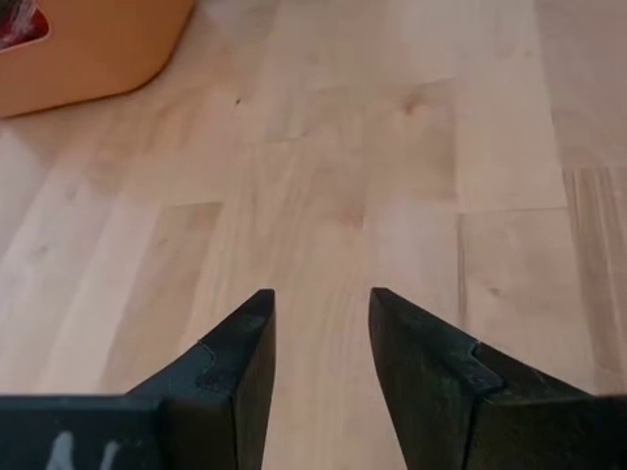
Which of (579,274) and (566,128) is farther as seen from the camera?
(566,128)

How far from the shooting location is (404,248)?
214mm

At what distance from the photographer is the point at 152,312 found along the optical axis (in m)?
0.240

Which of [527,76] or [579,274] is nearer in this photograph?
[579,274]

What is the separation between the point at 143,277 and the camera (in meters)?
0.257

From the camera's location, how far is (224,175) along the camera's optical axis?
0.927 feet

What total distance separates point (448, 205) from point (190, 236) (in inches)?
6.03

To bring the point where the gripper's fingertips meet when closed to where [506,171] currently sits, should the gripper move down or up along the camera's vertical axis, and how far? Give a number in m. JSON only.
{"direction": "up", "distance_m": 0.052}

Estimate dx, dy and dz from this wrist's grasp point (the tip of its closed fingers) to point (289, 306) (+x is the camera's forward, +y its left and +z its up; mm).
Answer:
(106, 15, -16)

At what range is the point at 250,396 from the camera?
0.070 m

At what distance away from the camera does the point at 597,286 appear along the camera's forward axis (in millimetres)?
179

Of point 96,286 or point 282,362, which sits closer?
point 282,362

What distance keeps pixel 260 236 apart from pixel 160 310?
0.072 m

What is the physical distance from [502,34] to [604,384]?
0.215 metres

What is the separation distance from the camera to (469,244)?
0.673 feet

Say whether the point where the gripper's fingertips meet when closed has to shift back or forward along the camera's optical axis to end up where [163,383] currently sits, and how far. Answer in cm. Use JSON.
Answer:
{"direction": "back", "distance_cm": 5.0}

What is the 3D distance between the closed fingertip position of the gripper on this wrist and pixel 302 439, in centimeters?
9.7

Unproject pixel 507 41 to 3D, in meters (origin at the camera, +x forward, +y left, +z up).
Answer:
(0.269, -0.119, 0.120)

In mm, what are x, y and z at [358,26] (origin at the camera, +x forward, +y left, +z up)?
(324, -34, 158)

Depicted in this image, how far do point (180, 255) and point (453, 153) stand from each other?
0.556 ft

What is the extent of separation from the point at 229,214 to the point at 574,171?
0.186 metres

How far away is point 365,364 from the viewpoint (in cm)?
18.9

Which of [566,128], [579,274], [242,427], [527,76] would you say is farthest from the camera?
[527,76]

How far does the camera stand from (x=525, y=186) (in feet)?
0.699

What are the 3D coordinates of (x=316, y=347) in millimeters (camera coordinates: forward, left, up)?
(200, -1, -53)

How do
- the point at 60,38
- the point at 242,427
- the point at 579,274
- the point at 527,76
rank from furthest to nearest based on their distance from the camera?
the point at 60,38, the point at 527,76, the point at 579,274, the point at 242,427

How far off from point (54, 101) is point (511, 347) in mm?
431
